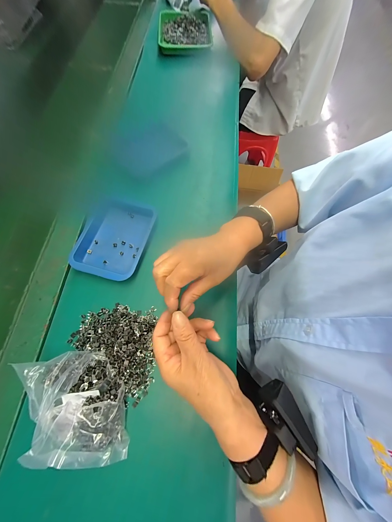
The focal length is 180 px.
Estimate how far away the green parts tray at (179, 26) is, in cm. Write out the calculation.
Edge pixels: (158, 33), (211, 33)
Real size ≈ 17.2 cm
Apparent size = 211 - 158 = 53 px
Distance from the camera = focal length · real size / apparent size = 180 · 17.2 / 53 = 58.4 cm
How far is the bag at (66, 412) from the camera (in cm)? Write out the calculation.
Edge pixels: (73, 350), (73, 469)
Real size ≈ 15.1 cm
Apparent size = 469 - 350 = 119 px
Distance from the camera = focal length · real size / apparent size = 180 · 15.1 / 119 = 22.8 cm
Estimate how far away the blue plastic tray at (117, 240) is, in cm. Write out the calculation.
Edge pixels: (127, 202), (97, 276)
Real size ≈ 14.9 cm
Apparent size = √((127 - 97)² + (276 - 202)²) = 80 px
Distance from the camera = focal length · real size / apparent size = 180 · 14.9 / 80 = 33.5 cm
